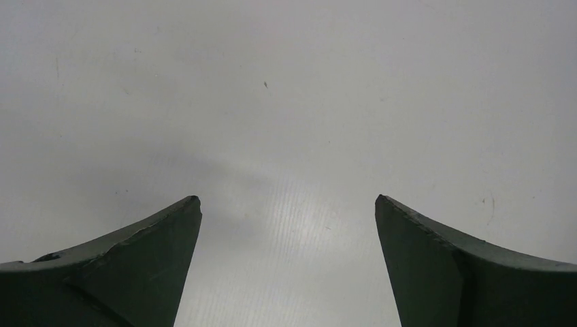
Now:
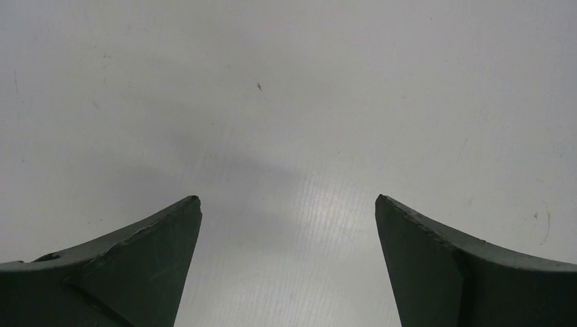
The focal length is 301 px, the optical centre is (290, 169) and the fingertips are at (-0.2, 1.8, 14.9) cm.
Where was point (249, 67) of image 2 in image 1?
[257, 68]
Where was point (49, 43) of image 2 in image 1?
[89, 36]
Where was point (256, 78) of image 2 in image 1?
[263, 77]
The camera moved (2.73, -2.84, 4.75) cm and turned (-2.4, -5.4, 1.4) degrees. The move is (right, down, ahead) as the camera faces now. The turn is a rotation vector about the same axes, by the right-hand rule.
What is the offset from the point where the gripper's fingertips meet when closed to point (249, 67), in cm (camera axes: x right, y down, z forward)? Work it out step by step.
Same point in image 1: (257, 68)
Lens distortion: small
Without the rotation = (257, 68) rotated by (2.4, 5.4, -1.4) degrees = (283, 55)
Disparity in x = 283 - 249 = 34 px
Pixels from centre = 283 - 290 = -7 px
Depth = (focal length * move right - pixels from centre * move ahead) / disparity = (301 * 2.73 - (-7) * 4.75) / 34 = (821.73 - (-33.25)) / 34 = 854.98 / 34 = 25.1 cm
Right of the camera = (x - centre x) * depth / focal length = (249 - 290) * 25.1 / 301 = -3.4 cm
Down from the camera = (y - centre y) * depth / focal length = (67 - 169) * 25.1 / 301 = -8.5 cm
Offset = (right, down, depth) - fingertips = (-3.4, -8.5, 25.1) - (-0.2, 1.8, 14.9) = (-3.2, -10.3, 10.2) cm
Would the fingertips close on that exact spot? no
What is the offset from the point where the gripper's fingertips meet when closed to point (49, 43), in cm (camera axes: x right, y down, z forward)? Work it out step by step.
Same point in image 1: (89, 36)
Lens distortion: small
Without the rotation = (89, 36) rotated by (2.4, 5.4, -1.4) degrees = (121, 33)
Disparity in x = 121 - 49 = 72 px
Pixels from centre = 121 - 290 = -169 px
Depth = (focal length * move right - pixels from centre * move ahead) / disparity = (301 * 2.73 - (-169) * 4.75) / 72 = (821.73 - (-802.75)) / 72 = 1624.48 / 72 = 22.6 cm
Right of the camera ~ -18.3 cm
Down from the camera ~ -9.6 cm
Offset = (right, down, depth) - fingertips = (-18.3, -9.6, 22.6) - (-0.2, 1.8, 14.9) = (-18.1, -11.4, 7.7) cm
Would the fingertips close on that exact spot? no
